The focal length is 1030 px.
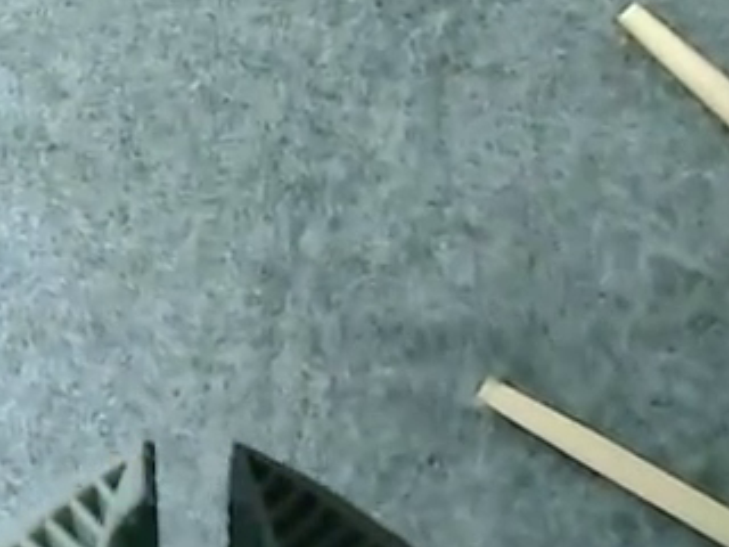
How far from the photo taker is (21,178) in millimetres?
199

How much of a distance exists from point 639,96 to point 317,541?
0.12 metres

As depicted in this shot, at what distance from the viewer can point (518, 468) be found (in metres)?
0.18

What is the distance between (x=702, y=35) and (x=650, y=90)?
0.01 metres

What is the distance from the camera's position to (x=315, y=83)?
0.653 feet

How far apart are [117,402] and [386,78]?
8.0 centimetres

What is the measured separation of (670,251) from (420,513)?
0.210 ft

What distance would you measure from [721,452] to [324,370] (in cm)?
6.9

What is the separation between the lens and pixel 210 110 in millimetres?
199

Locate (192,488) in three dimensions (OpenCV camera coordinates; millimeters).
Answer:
(-32, 40, 186)

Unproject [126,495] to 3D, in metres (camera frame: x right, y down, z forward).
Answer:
(-0.027, 0.026, 0.115)

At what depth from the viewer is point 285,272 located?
0.19 metres

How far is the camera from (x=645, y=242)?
19.1 centimetres

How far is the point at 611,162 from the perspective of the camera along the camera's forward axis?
193 millimetres

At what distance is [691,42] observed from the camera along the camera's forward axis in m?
0.20

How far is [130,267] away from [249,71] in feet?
0.15

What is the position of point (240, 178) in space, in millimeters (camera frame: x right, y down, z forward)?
(-24, -18, 196)

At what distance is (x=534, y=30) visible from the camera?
199 millimetres
